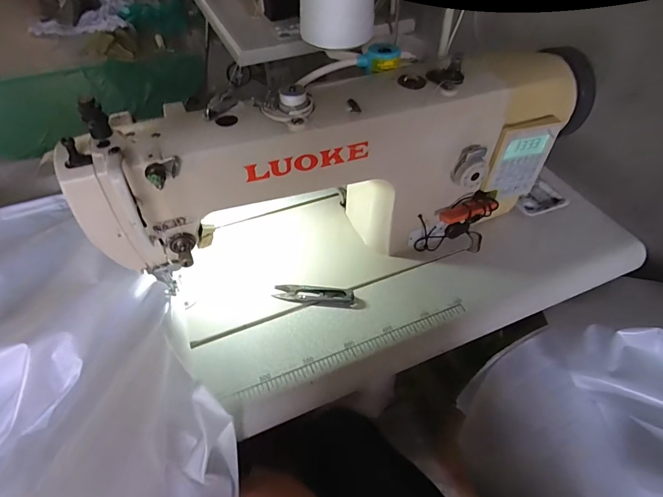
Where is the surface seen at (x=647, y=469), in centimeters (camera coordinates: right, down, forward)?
(41.9, 29.4, 52.8)

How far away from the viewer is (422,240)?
55.9cm

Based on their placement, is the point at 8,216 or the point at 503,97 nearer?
the point at 503,97

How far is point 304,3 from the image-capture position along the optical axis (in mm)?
789

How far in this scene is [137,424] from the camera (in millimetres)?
346

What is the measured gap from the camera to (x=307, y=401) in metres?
0.441

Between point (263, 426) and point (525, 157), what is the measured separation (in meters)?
0.443

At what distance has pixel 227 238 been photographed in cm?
58.8

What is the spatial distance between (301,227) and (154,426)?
0.335m

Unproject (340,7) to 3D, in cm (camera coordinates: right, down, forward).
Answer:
(1.7, -47.5, 78.2)

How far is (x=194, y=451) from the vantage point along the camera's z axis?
377 millimetres

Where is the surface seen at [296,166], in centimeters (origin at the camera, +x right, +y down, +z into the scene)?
(-3.5, -8.0, 39.0)

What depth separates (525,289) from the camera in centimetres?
51.9

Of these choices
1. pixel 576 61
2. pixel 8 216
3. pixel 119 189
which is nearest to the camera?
pixel 119 189

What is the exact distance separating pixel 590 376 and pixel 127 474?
0.612 metres

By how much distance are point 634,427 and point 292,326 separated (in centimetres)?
50.4

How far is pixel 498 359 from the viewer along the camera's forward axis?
66.7cm

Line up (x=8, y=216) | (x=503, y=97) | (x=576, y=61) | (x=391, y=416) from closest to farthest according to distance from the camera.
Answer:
(x=503, y=97), (x=576, y=61), (x=8, y=216), (x=391, y=416)

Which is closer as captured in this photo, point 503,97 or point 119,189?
point 119,189

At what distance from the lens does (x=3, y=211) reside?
1.895ft

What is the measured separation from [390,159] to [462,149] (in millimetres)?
93

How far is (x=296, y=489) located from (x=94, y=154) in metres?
0.398
